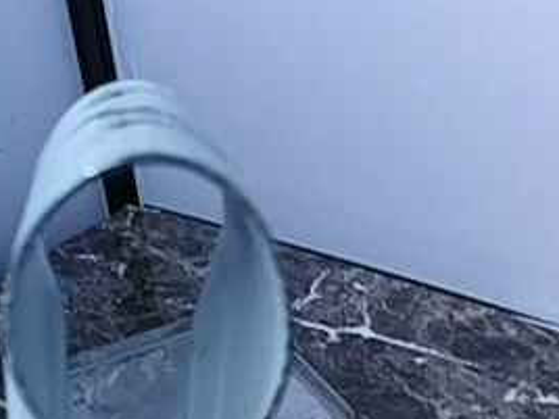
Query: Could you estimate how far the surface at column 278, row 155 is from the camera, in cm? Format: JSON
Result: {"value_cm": 71.6}
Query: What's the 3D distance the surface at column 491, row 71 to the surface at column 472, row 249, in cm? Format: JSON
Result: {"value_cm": 15.9}
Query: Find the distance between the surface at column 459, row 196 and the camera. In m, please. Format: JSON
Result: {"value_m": 0.614}
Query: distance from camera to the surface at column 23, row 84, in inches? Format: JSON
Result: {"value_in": 28.8}
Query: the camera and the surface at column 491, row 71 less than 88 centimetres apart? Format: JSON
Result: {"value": true}
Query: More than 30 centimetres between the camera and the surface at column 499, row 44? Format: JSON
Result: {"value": true}
